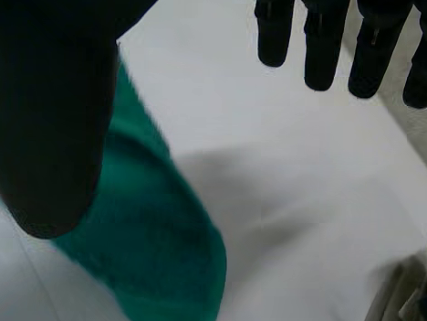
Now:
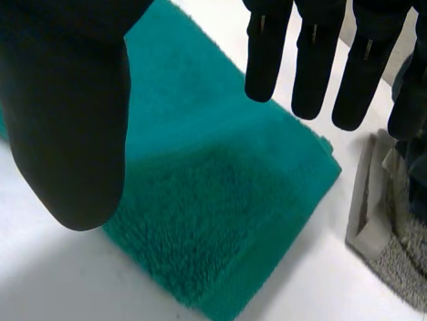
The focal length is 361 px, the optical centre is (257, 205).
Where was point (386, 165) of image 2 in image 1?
[403, 314]
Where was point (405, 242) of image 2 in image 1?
out of view
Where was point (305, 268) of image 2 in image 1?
out of view
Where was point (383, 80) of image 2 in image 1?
out of view
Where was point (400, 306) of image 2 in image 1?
out of view
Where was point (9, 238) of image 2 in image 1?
out of view
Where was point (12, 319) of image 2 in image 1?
out of view
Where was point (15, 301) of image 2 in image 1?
out of view
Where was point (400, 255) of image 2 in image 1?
out of view
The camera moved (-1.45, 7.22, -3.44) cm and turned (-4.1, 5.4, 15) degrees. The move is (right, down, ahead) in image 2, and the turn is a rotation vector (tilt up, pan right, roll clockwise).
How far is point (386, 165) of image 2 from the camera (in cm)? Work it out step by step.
In image 1: (403, 314)
Lens distortion: small
Corrected for the turn = (403, 314) rotated by (4.1, -5.4, -15) degrees = (382, 249)
Parallax in y = 249 - 165 = 84 px
Pixels from centre = 249 - 205 = 44 px
Depth = (focal length * move down - pixels from centre * move ahead) / parallax = (361 * 7.22 - 44 * (-3.44)) / 84 = (2606.42 - (-151.36)) / 84 = 2757.78 / 84 = 32.8 cm
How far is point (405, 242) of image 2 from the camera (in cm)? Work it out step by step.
In image 1: out of view, so can't triangulate
Depth ~ 23.5 cm
